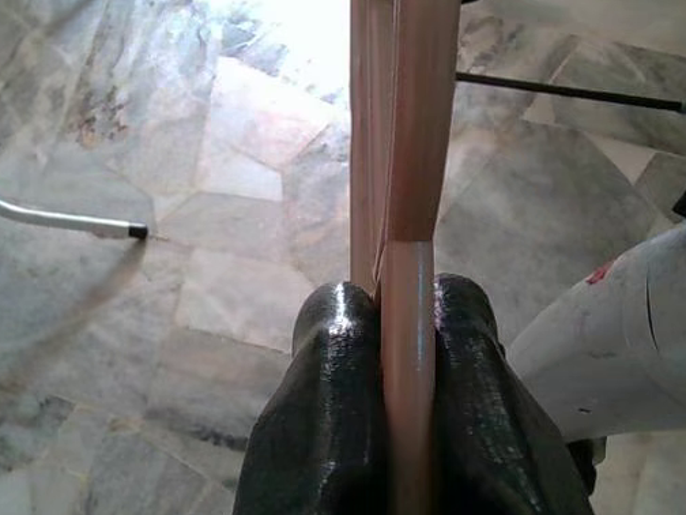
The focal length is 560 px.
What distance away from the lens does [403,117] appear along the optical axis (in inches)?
2.77

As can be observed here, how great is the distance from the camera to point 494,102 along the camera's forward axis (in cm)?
111.0

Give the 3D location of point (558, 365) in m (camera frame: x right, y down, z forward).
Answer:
(0.120, 0.061, 0.303)

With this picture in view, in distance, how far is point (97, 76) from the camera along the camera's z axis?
1212 mm

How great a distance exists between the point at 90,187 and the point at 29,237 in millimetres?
140

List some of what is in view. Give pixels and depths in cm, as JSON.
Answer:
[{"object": "pink bar", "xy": [406, 161], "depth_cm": 7.1}]

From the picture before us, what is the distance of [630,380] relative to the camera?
26.3 cm

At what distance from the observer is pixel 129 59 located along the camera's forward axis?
1.24 meters

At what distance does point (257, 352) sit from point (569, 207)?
58.5cm

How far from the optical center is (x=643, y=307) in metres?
0.25

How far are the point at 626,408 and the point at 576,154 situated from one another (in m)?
0.85

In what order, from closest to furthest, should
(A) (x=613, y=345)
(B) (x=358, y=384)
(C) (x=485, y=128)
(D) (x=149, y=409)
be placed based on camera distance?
(B) (x=358, y=384)
(A) (x=613, y=345)
(D) (x=149, y=409)
(C) (x=485, y=128)

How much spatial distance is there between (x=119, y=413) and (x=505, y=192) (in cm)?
72.9

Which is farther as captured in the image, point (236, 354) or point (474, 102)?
point (474, 102)

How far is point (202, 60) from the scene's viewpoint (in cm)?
122.6

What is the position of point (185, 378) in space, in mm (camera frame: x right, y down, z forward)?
(-235, 182, 822)

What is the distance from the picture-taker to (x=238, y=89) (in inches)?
45.89

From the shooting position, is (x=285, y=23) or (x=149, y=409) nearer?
(x=149, y=409)
